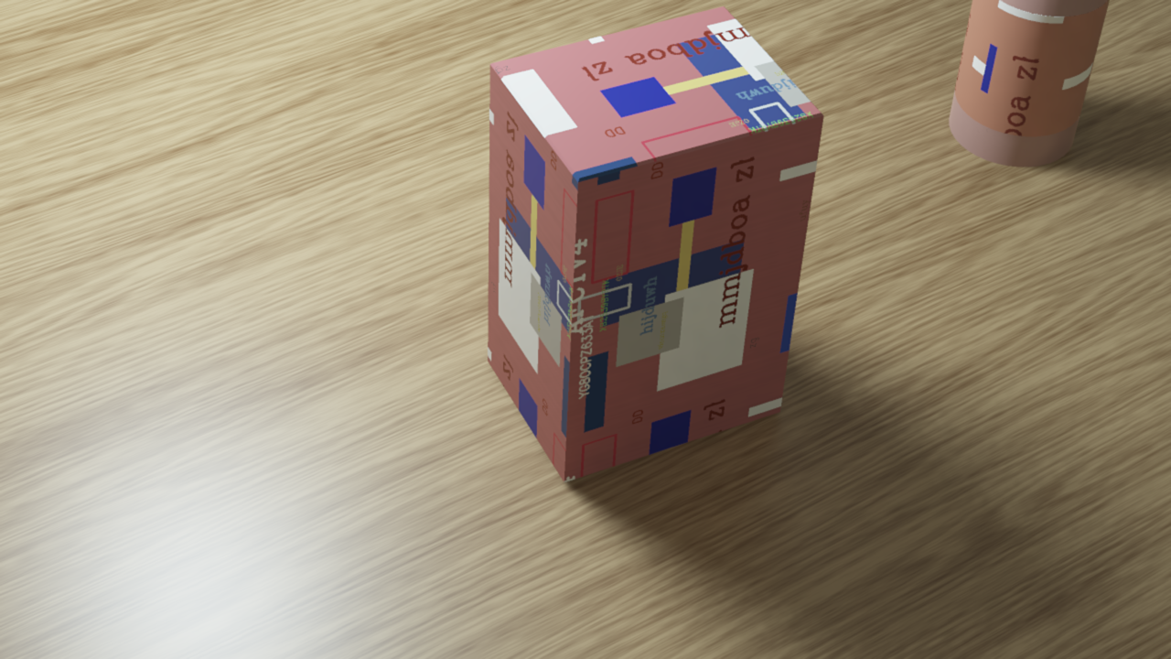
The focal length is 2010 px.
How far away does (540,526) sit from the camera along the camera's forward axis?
64.0 centimetres

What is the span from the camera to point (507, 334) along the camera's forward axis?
0.665 meters

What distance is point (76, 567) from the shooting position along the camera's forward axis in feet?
2.037

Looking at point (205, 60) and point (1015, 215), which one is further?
point (205, 60)

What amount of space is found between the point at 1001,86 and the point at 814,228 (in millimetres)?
91

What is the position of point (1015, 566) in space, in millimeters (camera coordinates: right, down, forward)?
(136, 75, 636)

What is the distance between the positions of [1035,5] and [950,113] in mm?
82

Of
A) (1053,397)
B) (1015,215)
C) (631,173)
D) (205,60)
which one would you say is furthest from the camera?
(205,60)

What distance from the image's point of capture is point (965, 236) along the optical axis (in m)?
0.754

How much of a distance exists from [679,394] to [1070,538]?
134mm

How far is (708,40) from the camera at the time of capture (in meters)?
0.621

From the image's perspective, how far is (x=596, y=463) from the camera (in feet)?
2.147

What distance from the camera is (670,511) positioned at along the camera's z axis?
0.647 meters

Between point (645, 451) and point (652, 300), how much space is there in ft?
0.222

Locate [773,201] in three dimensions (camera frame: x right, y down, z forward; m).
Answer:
(0.057, -0.039, 0.611)

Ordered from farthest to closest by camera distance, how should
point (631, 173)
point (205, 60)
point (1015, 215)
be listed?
1. point (205, 60)
2. point (1015, 215)
3. point (631, 173)

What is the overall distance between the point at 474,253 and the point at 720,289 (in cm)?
13.8

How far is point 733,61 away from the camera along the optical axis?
0.613 meters

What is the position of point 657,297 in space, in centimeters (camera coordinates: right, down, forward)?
(2.2, -1.0, 61.5)

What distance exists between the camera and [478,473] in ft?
2.152

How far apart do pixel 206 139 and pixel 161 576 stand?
21.9cm

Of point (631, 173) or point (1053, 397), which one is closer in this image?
point (631, 173)

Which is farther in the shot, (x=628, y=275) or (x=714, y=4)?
(x=714, y=4)
